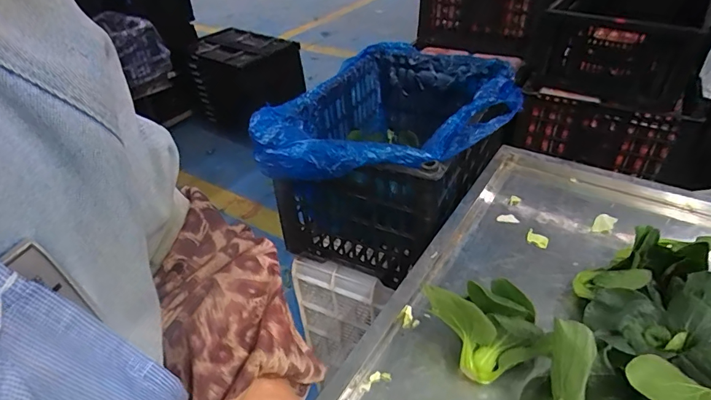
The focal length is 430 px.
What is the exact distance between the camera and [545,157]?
69.3 centimetres

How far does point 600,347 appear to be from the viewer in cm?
37.2

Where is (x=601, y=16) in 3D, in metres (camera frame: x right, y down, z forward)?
(0.651, -0.487, 1.135)

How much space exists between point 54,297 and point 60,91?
83 millimetres

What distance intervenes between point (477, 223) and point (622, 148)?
35.78 inches

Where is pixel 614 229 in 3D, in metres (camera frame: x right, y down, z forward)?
(0.349, 0.039, 0.578)

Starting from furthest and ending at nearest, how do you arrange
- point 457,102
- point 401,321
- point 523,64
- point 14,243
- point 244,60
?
point 244,60, point 523,64, point 457,102, point 401,321, point 14,243

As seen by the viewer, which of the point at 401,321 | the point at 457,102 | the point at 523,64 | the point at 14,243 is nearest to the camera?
the point at 14,243

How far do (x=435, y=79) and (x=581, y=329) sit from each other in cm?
75.0

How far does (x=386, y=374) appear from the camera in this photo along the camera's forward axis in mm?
434

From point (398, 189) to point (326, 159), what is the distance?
12.3 cm

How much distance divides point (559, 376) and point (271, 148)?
536 millimetres

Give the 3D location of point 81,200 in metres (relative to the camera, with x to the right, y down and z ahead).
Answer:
(-0.122, 0.000, 0.190)

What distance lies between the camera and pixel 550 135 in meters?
1.33

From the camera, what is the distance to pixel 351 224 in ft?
2.61

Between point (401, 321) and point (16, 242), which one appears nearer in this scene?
point (16, 242)

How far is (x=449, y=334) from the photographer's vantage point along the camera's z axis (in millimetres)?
474

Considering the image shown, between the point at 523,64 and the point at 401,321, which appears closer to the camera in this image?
the point at 401,321

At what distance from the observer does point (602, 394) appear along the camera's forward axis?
1.089 ft

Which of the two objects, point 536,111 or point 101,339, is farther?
point 536,111

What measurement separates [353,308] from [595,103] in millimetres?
922

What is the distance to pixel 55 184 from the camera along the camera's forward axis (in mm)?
183

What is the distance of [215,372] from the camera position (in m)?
0.27
